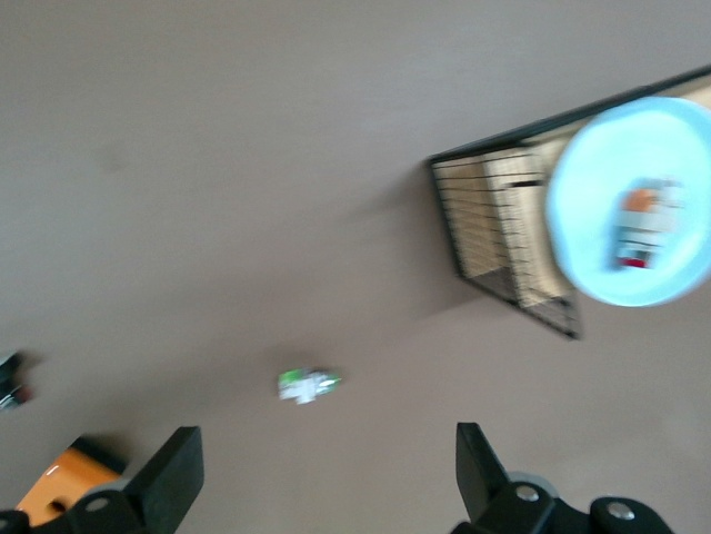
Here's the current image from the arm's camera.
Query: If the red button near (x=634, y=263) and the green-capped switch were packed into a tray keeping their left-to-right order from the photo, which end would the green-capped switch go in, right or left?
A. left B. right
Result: A. left
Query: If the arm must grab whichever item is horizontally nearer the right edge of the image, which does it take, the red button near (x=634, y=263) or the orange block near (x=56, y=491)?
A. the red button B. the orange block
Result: A. the red button
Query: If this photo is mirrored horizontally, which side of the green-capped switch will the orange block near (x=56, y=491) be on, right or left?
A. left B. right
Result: B. right
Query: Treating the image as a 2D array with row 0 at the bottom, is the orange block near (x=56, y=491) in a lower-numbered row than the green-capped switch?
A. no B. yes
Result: B. yes
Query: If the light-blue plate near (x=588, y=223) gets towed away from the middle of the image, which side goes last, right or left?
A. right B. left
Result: B. left
